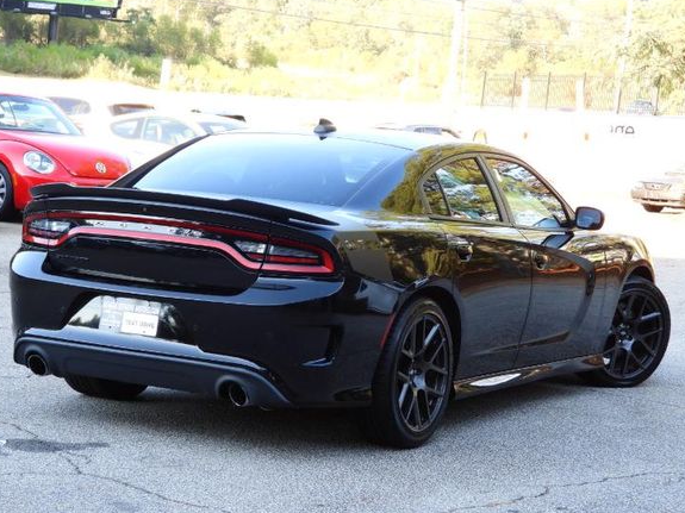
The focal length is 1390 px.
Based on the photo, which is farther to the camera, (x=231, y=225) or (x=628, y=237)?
(x=628, y=237)

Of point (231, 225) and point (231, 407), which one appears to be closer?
point (231, 225)

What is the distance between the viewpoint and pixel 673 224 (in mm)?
27005

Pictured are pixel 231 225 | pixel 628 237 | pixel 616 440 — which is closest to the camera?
pixel 231 225

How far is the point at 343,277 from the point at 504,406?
2175mm

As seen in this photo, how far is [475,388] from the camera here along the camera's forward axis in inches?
271

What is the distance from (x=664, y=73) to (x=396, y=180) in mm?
37657

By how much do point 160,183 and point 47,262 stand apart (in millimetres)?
785

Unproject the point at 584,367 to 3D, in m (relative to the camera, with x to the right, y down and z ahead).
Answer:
(1.39, 0.64, 8.03)

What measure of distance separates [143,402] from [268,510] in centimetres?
198

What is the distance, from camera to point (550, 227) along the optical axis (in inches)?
304

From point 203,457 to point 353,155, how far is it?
5.84 feet

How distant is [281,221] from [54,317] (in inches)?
46.1

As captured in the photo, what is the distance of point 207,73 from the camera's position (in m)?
76.9

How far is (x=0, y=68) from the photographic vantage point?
6597cm

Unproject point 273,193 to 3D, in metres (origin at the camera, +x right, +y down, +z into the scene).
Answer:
(-0.33, -0.30, 6.54)

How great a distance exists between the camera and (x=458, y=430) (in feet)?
22.7

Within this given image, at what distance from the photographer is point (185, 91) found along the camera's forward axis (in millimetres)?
68252

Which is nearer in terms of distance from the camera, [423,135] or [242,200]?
[242,200]

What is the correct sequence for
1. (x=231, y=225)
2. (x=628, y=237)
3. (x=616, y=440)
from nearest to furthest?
(x=231, y=225)
(x=616, y=440)
(x=628, y=237)

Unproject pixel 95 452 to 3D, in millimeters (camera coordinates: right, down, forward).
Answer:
(-1036, 826, 5834)

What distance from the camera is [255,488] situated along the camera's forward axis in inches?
215

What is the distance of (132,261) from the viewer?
5.99 m
